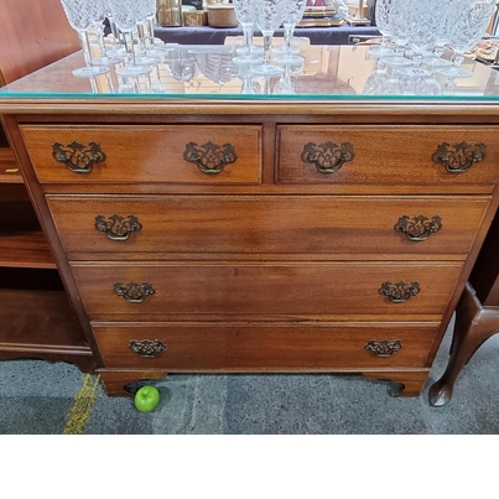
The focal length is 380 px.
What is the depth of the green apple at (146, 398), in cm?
136.7
